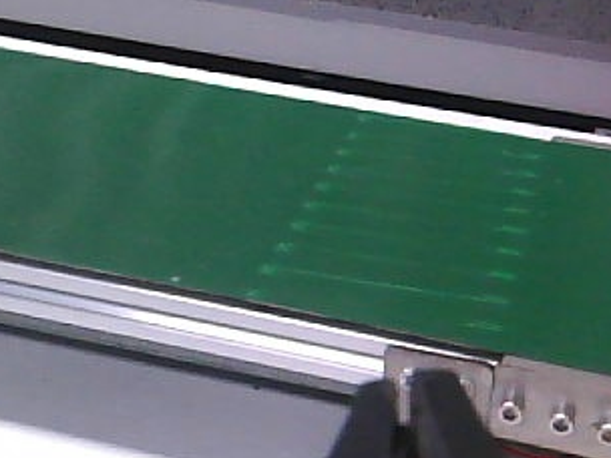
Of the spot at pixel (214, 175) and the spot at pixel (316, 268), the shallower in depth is the spot at pixel (316, 268).
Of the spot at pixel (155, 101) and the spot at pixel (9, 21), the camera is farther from the spot at pixel (9, 21).
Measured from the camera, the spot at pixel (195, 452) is 35 cm away.
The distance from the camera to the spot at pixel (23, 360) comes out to 39 cm.
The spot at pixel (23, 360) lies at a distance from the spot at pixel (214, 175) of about 10 cm.
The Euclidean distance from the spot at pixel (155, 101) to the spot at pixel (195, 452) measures 16 cm.
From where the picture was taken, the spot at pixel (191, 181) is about 37 cm away.
